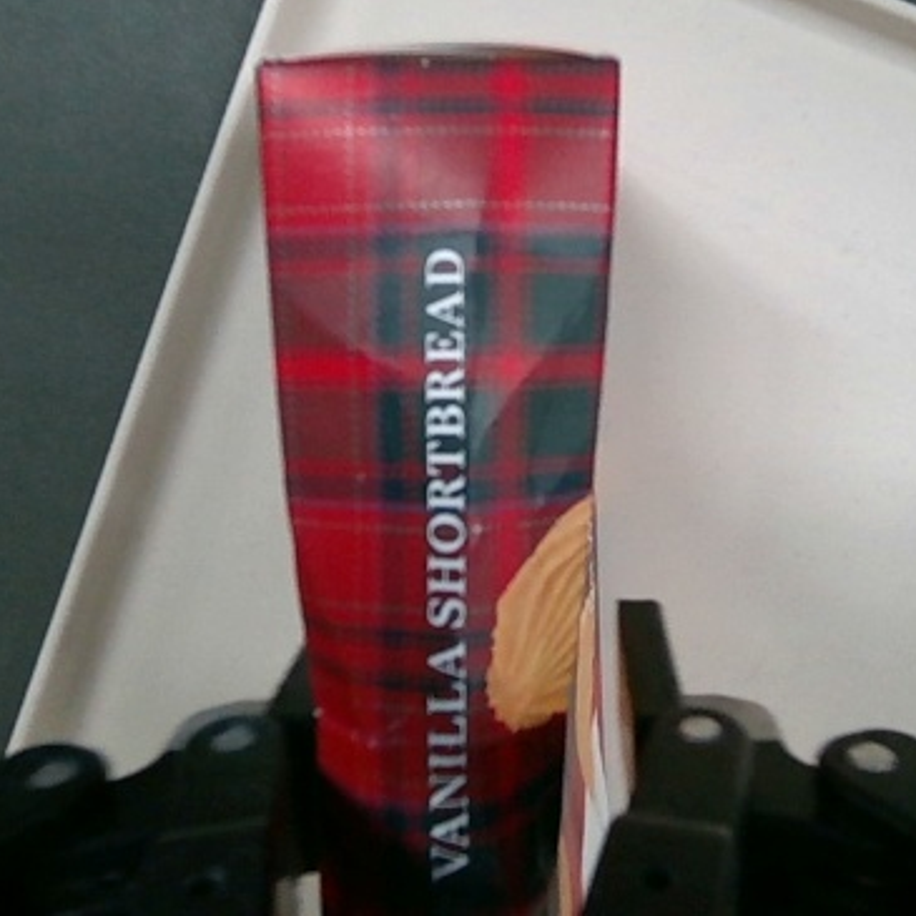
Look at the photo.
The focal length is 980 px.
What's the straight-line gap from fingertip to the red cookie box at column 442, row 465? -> Around 0.071 meters to the red cookie box at column 442, row 465.
